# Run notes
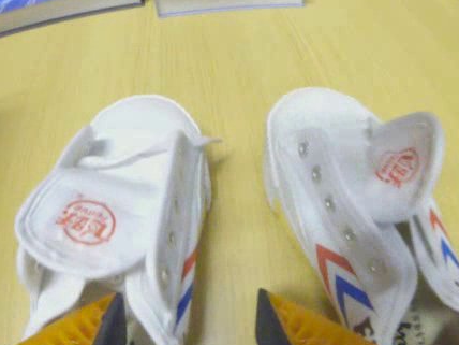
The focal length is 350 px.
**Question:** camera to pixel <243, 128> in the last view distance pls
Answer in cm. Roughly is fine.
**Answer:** 25 centimeters

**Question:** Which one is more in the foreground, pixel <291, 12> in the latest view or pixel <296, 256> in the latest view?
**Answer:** pixel <296, 256> in the latest view

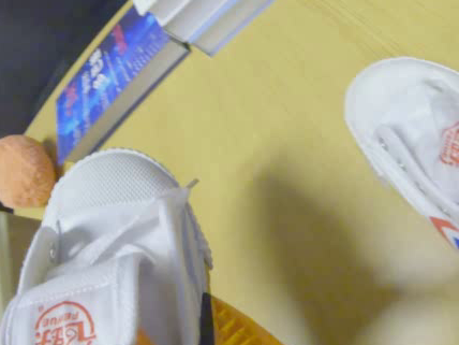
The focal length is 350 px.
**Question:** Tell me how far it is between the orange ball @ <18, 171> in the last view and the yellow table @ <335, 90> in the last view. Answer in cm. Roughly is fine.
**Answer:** 51 centimeters

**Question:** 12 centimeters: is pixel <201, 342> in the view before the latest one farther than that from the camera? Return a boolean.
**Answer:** true

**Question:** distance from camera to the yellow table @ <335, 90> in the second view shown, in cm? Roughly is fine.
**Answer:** 28 centimeters

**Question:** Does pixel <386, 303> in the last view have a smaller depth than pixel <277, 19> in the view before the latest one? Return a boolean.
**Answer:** true

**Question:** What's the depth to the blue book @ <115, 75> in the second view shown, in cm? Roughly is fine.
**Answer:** 46 centimeters

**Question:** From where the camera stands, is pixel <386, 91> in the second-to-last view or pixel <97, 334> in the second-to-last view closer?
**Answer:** pixel <97, 334> in the second-to-last view

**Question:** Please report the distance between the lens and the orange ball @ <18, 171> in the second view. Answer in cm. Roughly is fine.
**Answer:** 52 centimeters

